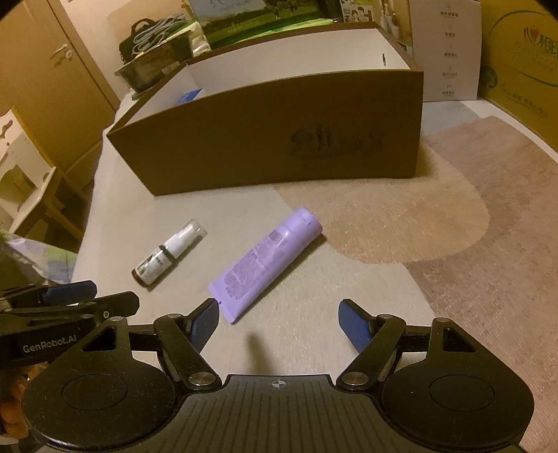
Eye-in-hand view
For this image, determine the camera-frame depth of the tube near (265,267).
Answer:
I'd estimate 8.2 inches.
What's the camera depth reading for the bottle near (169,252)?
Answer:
Somewhere near 9.9 inches.
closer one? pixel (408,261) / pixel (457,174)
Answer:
Pixel (408,261) is closer to the camera.
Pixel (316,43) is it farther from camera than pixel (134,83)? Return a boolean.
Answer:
false
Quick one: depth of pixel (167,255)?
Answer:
Pixel (167,255) sits about 9.8 inches away.
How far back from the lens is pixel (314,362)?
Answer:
Maybe 6.8 inches.
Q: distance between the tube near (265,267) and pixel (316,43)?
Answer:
They're about 14.2 inches apart.
